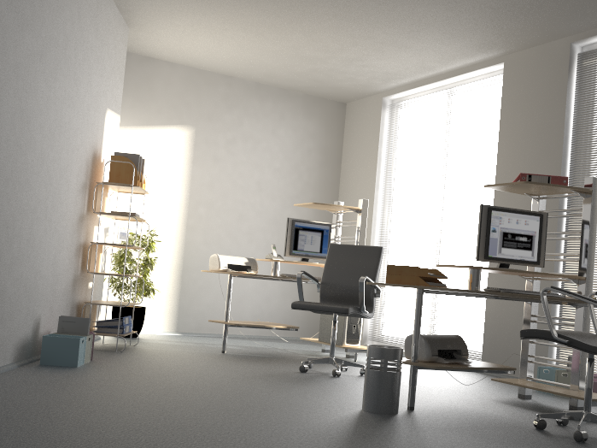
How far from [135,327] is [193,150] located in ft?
7.06

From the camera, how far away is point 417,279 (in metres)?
4.51

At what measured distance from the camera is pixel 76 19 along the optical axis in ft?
18.7

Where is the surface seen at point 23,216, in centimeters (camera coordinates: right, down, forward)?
(-173, -4, 487)

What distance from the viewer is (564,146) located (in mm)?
6369

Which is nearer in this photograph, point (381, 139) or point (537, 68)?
point (537, 68)

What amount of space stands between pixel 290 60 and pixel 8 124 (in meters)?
4.01

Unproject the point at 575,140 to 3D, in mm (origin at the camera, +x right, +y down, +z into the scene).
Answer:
(2348, -707, 6343)

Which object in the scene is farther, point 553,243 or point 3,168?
point 553,243

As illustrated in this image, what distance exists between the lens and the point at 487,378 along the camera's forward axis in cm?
649

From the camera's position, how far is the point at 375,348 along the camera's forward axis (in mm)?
4214

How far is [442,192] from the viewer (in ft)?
25.6

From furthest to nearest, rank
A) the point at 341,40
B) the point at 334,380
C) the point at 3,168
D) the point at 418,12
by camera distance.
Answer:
the point at 341,40, the point at 418,12, the point at 334,380, the point at 3,168

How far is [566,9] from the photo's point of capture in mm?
5886

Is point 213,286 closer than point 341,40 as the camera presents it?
No

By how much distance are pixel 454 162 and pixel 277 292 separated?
267 cm

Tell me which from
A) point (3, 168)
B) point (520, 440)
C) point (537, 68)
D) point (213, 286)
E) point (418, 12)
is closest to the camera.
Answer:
point (520, 440)

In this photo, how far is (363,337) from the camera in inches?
342

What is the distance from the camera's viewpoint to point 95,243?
6343mm

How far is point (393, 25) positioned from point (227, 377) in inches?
133

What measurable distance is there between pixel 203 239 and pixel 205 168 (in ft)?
2.63

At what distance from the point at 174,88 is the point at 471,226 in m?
3.61

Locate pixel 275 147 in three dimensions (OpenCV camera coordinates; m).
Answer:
(-0.27, -0.91, 9.09)
